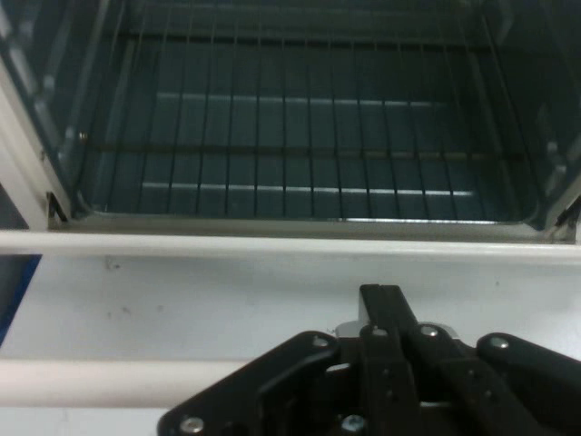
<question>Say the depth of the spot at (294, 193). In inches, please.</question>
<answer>It's about 19.4 in away.</answer>
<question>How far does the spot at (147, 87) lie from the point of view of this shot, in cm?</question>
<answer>Somewhere near 55.2 cm.</answer>
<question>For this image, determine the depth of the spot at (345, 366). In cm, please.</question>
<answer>The spot at (345, 366) sits about 13.1 cm away.</answer>
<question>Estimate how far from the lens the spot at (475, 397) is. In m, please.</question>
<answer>It's 0.105 m away.</answer>
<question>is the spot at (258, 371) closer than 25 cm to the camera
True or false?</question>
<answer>True.</answer>
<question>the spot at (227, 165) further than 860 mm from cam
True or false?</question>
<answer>False.</answer>
